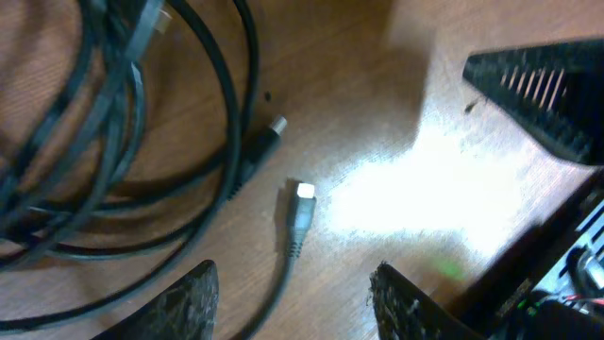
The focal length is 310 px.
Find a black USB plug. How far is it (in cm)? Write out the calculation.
Position in the image: (260, 146)
Endpoints: (243, 146), (263, 164)
Apparent size = √((263 − 243)² + (164 − 146)²) = 27 px
Actual size ≈ 1.5 cm
Distance from the camera = focal length × actual size ÷ apparent size = 310 × 1.5 ÷ 27 = 17.2 cm
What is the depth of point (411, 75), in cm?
21.6
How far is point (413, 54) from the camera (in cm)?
21.5
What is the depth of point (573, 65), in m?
0.159
